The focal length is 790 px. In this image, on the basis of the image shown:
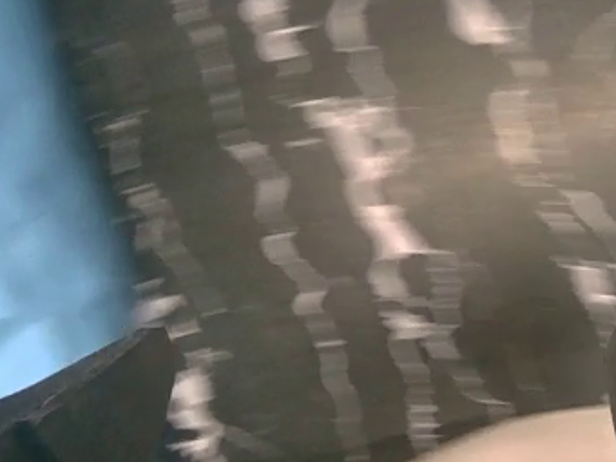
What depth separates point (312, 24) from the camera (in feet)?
0.916

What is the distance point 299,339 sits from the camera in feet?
0.929

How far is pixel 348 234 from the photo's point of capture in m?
0.277

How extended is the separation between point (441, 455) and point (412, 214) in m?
0.085

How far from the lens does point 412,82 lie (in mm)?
270

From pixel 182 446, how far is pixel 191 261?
6.9 cm

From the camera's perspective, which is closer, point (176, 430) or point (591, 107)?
point (591, 107)

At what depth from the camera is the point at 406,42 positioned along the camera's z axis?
27.0cm

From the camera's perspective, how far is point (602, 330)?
0.832ft

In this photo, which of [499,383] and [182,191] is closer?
[499,383]

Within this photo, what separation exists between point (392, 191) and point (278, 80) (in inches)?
2.24

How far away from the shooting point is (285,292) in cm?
28.4

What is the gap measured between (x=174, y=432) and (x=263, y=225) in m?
0.084

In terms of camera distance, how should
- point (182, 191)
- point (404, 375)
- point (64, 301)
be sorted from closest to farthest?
point (64, 301) < point (404, 375) < point (182, 191)

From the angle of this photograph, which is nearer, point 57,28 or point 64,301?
point 64,301

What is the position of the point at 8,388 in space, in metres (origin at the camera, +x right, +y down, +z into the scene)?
(-0.087, 0.047, 0.241)

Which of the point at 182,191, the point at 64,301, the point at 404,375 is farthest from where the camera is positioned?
the point at 182,191

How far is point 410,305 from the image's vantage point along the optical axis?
0.891 ft

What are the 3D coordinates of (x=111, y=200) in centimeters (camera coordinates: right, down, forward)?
(-7.2, -1.1, 30.2)

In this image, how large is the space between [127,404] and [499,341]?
0.539 feet

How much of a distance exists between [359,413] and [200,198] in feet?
0.317

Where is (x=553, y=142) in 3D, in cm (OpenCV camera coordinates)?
(8.3, -3.0, 25.7)

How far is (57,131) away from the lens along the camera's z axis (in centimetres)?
25.8
